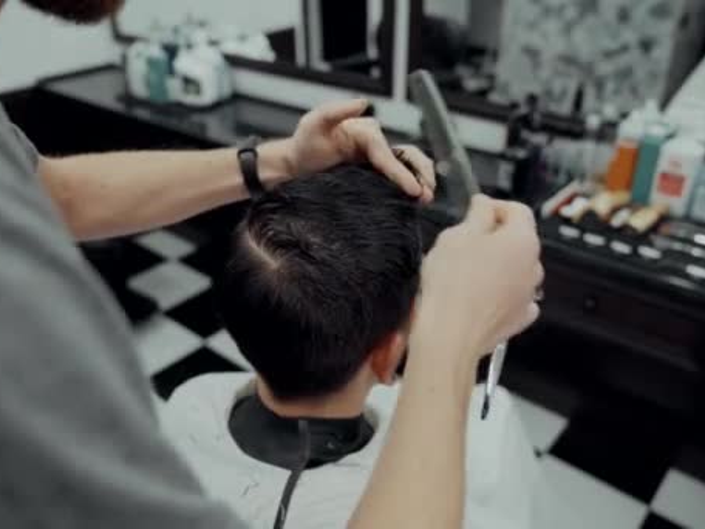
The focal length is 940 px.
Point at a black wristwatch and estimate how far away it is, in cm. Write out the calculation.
Location: (251, 166)
Edge pixels: (246, 139), (254, 197)
Size in the image = √((254 - 246)² + (197 - 139)²) = 59 px
Real size ≈ 5.5 cm
Distance = focal length × real size / size in the image = 940 × 5.5 / 59 = 87.6 cm
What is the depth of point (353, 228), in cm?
80.3
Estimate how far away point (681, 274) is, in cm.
118.4
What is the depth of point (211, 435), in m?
0.947
